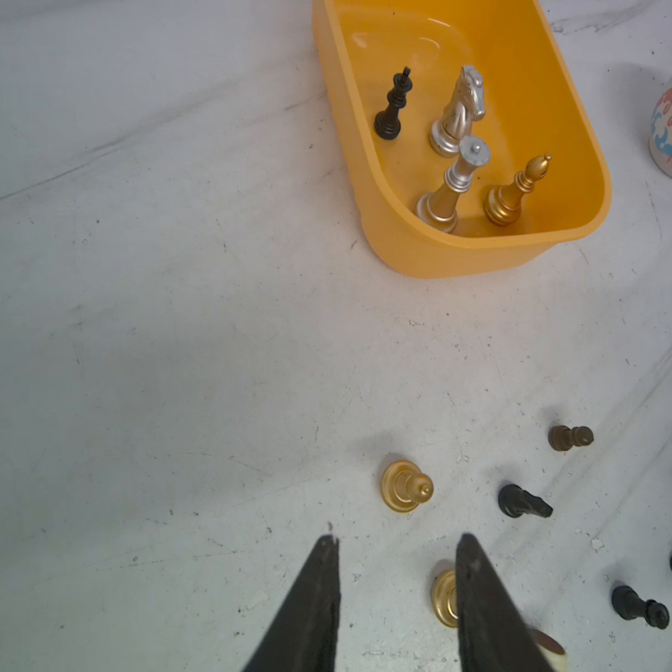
Prompt: how far ahead of the gripper tips is the silver knight along its axis
In inches, please.
Response: About 9.4 inches, forward only.

Prompt: How far is the fingertip position from the boxed gold bishop in inches?
Response: 9.4 inches from the fingertips.

Prompt: How close are the fingertips to the black king, distance-wise in inches?
Response: About 9.9 inches straight-line.

Prompt: Need the vertical delta between the gripper's pointing axis and the silver knight in tool coordinates. In inches, please.
Response: It's 4.0 inches up.

Prompt: How much lateral travel brings the tool tip in line with the silver knight in inches?
Response: Roughly 1.9 inches right for the silver knight.

